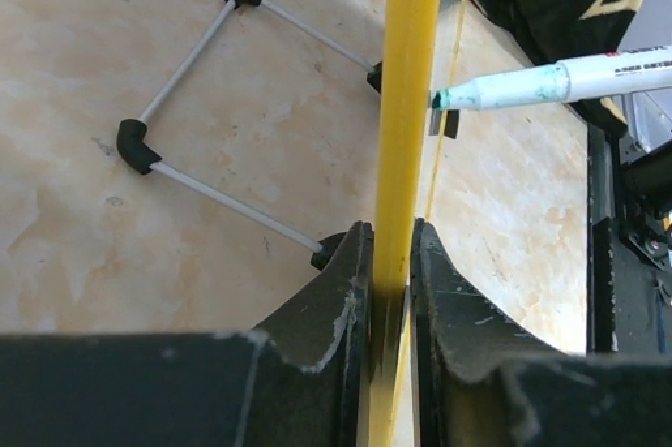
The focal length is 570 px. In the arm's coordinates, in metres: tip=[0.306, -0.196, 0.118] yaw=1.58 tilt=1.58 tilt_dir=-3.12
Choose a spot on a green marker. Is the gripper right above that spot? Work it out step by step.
Green marker: at (572, 78)
Where the gripper would land: (227, 365)
Error right in the picture ≈ 0.009 m
Error up in the picture ≈ 0.014 m
Picture right, in the arm's axes = (cos(yaw), sin(yaw)) = (cos(1.58), sin(1.58)) = (-0.009, 1.000)
Picture up, in the arm's axes = (-sin(yaw), cos(yaw)) = (-1.000, -0.009)
Move = error right * picture right + error up * picture up = 0.009 * (-0.009, 1.000) + 0.014 * (-1.000, -0.009) = (-0.014, 0.009) m
Goal = tip + move = (0.306, -0.196) + (-0.014, 0.009) = (0.292, -0.187) m
Distance to move = sqrt((-0.014)^2 + 0.009^2) = 0.017 m
Lined up (within 0.02 m)? 0.017 < 0.02, so yes
